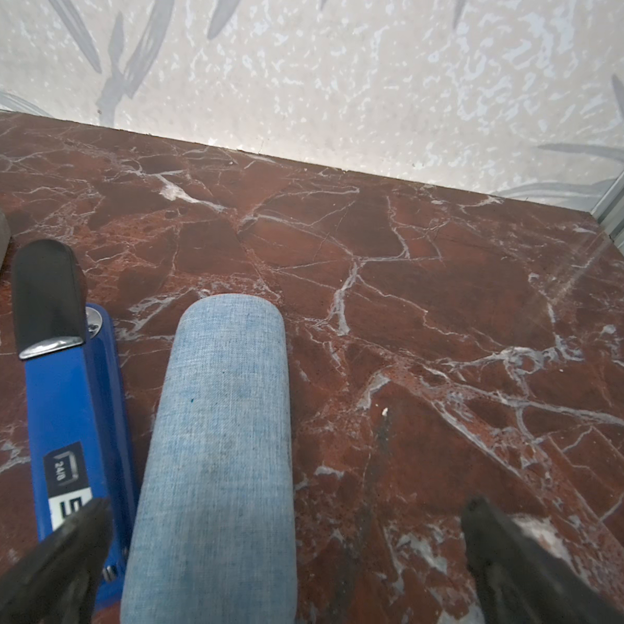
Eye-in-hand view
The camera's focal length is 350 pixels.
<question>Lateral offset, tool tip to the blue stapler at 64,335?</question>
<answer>Left by 9.2 cm</answer>
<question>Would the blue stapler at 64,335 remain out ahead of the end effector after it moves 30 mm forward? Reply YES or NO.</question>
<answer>YES</answer>
